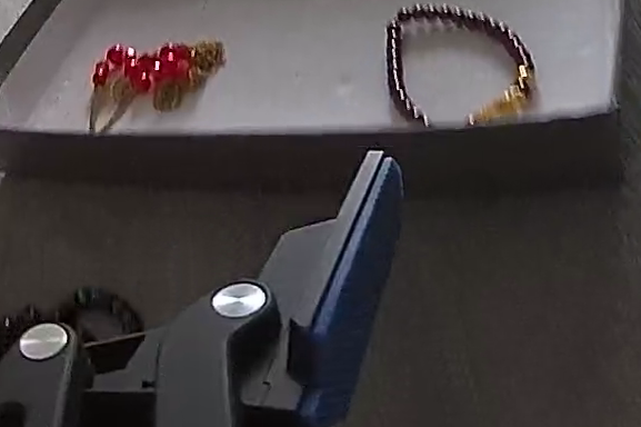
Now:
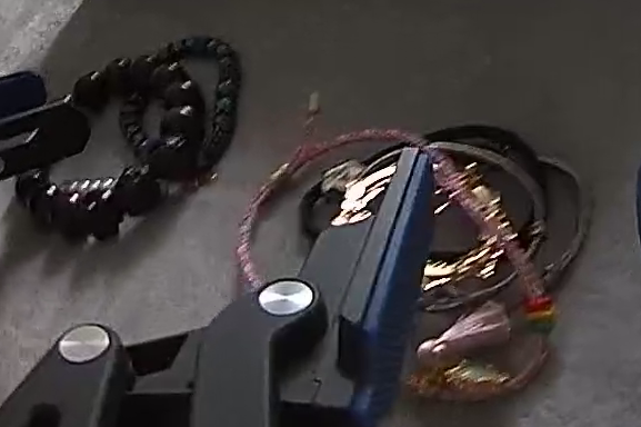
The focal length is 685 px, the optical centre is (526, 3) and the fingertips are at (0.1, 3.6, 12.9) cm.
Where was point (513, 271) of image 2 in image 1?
out of view
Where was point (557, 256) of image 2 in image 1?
out of view
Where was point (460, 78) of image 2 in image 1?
[372, 393]
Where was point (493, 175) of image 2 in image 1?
out of view
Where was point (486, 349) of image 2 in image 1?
out of view
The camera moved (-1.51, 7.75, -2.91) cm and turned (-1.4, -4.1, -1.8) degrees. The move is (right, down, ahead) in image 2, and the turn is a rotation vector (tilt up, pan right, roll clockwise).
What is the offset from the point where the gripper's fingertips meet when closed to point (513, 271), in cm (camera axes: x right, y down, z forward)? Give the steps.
In image 1: out of view, so can't triangulate
Depth by eye ≈ 14.0 cm
Right of the camera ≈ -0.3 cm
Down from the camera ≈ 5.8 cm
Offset = (right, down, depth) − fingertips = (-0.3, 5.8, 14.0) − (0.1, 3.6, 12.9) = (-0.4, 2.2, 1.1) cm
Is that point where the fingertips would close? no
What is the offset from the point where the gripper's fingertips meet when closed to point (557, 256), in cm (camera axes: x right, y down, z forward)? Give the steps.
In image 1: out of view, so can't triangulate
Depth by eye ≈ 14.2 cm
Right of the camera ≈ 0.7 cm
Down from the camera ≈ 5.5 cm
Offset = (right, down, depth) − fingertips = (0.7, 5.5, 14.2) − (0.1, 3.6, 12.9) = (0.6, 1.9, 1.3) cm
Is that point where the fingertips would close? no
